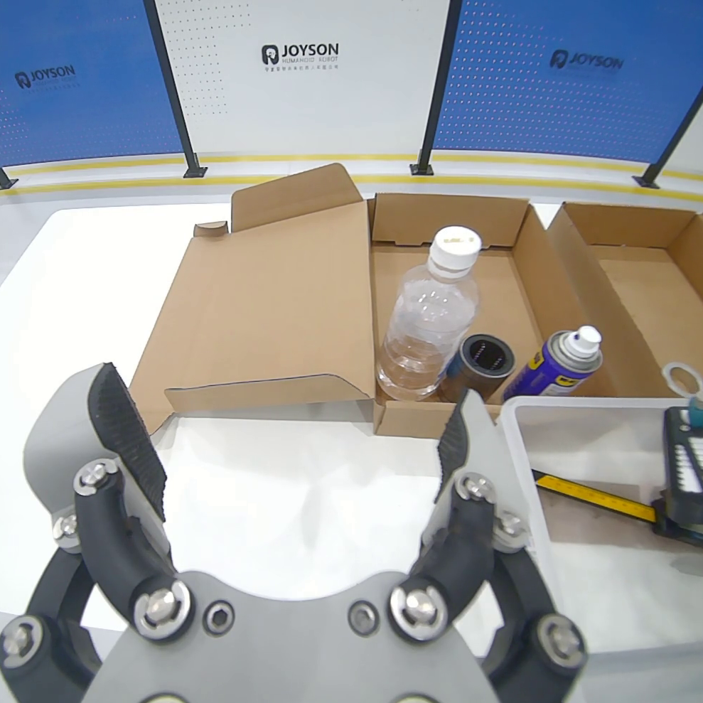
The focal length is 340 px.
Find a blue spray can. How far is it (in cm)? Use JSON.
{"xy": [557, 362], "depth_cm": 27.8}
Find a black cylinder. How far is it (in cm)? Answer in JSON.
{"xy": [486, 358], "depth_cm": 32.2}
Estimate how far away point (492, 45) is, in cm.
156.9
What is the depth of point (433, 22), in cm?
152.6
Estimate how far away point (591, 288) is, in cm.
38.5
